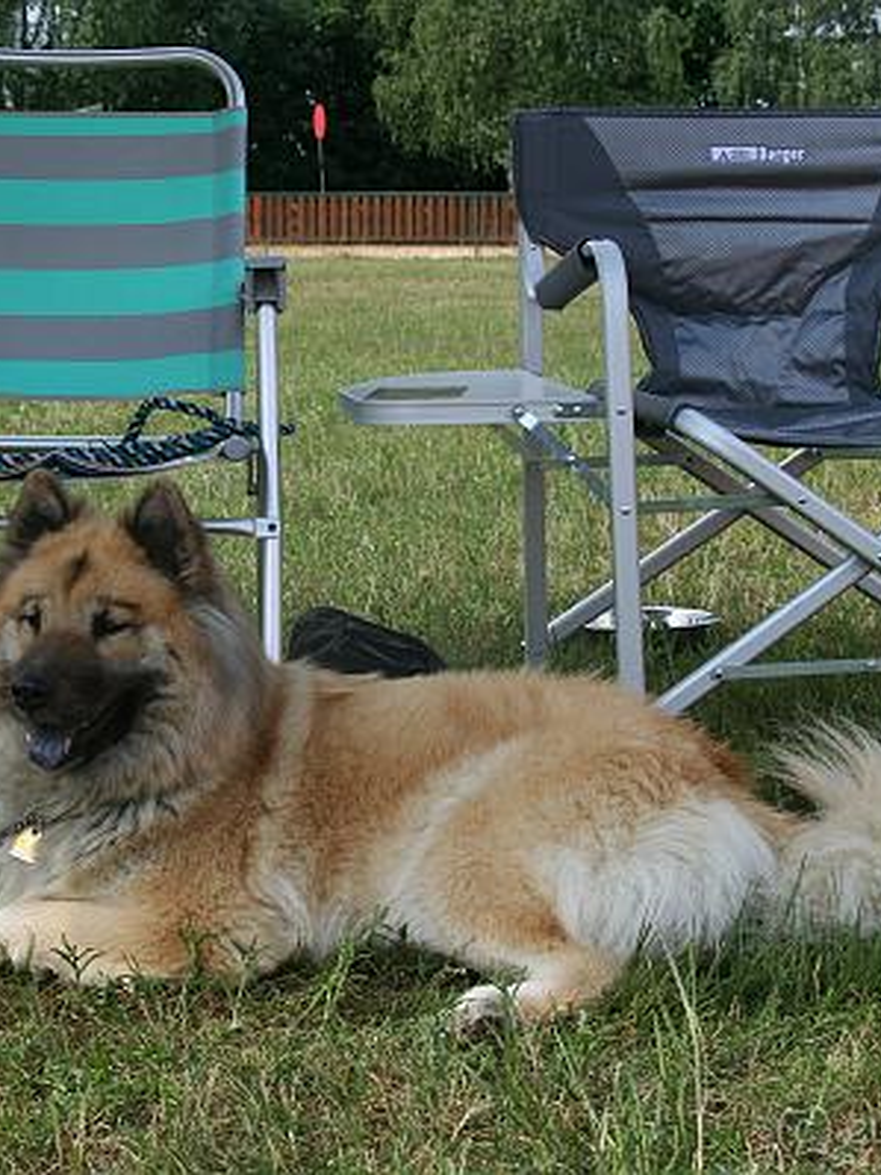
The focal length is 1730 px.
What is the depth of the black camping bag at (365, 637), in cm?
375.4
